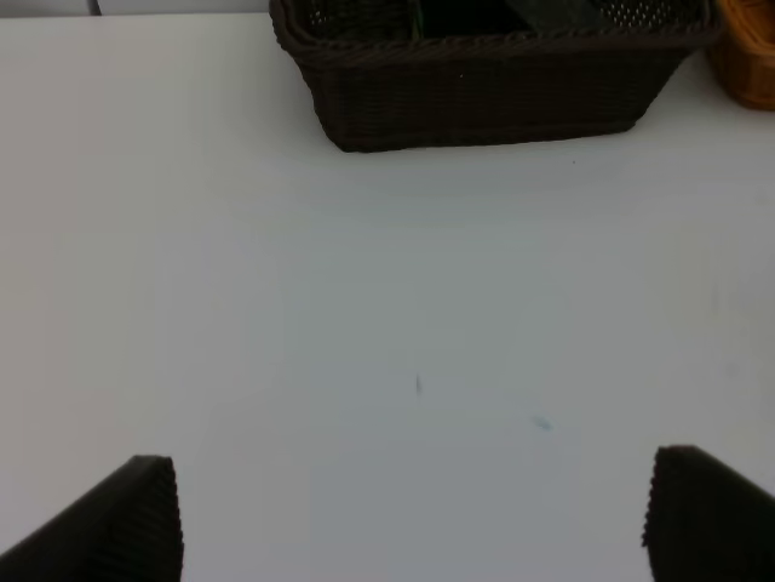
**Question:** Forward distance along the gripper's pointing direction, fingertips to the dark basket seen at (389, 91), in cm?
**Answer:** 39.0 centimeters.

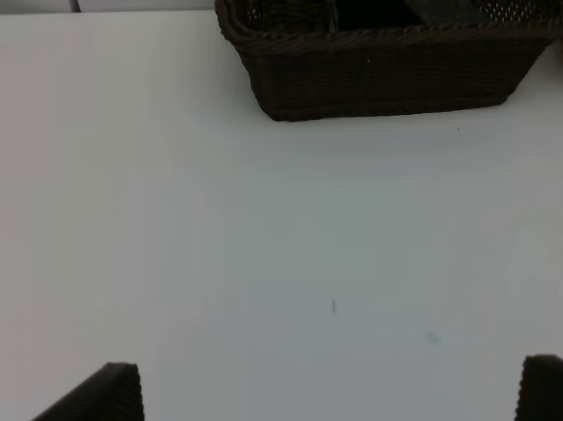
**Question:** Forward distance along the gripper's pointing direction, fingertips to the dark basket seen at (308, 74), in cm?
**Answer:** 39.1 centimeters.

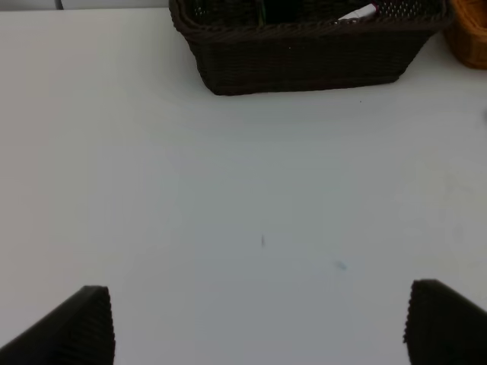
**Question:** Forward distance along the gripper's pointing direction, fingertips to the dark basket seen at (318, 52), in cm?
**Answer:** 40.0 centimeters.

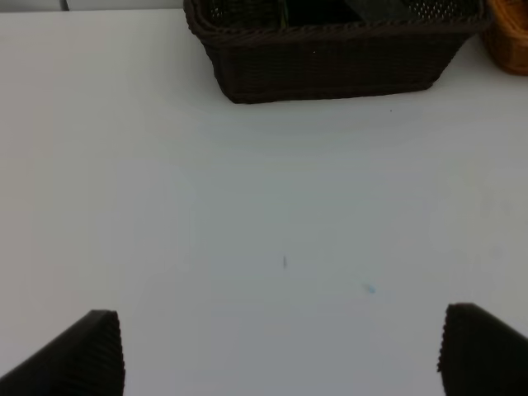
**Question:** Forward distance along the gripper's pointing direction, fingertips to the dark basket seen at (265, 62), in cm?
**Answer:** 38.9 centimeters.

